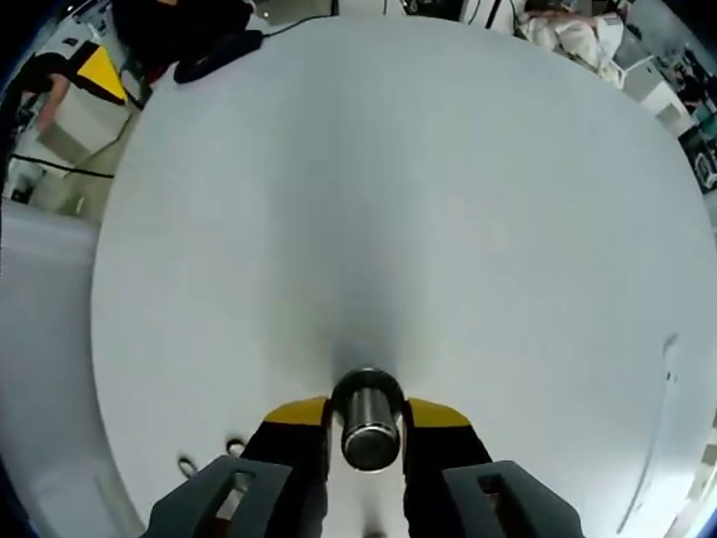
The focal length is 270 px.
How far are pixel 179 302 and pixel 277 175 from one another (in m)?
0.104

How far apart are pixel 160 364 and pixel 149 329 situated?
2.6 cm

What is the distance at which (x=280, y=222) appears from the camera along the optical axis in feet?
0.500

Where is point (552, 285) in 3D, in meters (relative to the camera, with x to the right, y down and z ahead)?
(0.128, 0.009, 0.142)

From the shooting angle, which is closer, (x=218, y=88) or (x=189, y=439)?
(x=189, y=439)

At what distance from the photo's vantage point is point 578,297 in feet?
0.457

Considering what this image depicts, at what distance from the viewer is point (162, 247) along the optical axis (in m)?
0.152

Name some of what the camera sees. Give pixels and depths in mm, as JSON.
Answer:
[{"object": "large bolt", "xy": [369, 418], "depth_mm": 75}]

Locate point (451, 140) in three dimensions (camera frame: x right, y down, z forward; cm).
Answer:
(6.5, -9.2, 16.6)

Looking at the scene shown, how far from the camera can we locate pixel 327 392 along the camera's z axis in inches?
5.14

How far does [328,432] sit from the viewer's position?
8.0 centimetres

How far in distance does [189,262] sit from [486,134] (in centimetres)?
23.0

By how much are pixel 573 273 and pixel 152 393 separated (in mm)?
309

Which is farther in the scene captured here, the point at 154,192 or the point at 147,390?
the point at 154,192

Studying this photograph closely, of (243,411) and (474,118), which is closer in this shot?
(243,411)

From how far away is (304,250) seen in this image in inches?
5.84

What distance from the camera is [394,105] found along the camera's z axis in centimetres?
17.4

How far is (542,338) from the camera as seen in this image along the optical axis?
0.440ft
